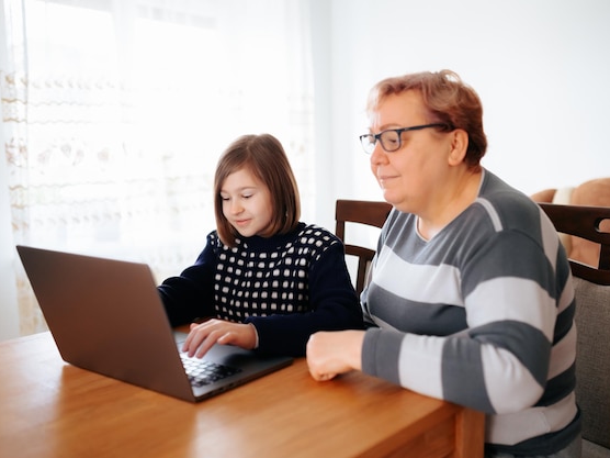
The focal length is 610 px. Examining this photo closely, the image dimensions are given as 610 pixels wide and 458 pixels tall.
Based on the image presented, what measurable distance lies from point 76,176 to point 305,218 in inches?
58.6

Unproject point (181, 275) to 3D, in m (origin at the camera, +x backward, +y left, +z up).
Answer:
(-1.46, 0.29, -0.11)

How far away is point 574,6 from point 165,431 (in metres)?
2.79

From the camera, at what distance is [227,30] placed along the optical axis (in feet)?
10.6

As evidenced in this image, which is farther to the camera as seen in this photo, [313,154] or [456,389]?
[313,154]

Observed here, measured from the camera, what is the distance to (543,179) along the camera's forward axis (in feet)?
9.81

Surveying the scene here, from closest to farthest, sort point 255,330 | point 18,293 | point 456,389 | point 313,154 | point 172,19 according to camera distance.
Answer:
point 456,389 → point 255,330 → point 18,293 → point 172,19 → point 313,154

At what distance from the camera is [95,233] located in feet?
8.90

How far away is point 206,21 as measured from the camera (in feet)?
10.3

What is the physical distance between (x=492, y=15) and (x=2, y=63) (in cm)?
228

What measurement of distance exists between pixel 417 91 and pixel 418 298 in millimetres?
367

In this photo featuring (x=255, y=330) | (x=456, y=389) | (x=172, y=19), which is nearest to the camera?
(x=456, y=389)

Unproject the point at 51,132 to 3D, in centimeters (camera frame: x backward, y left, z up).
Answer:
(-253, 104, 40)

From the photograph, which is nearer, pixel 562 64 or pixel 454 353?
pixel 454 353

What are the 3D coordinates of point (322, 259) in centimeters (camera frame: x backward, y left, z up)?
(-132, -4, -7)

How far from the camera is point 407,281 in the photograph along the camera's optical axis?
1.12 meters

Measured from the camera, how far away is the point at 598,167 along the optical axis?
280cm

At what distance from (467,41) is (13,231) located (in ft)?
7.77

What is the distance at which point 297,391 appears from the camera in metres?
0.93

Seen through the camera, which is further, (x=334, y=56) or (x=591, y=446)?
(x=334, y=56)

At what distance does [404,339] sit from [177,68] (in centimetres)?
241

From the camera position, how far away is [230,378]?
97cm

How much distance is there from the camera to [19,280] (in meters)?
2.51
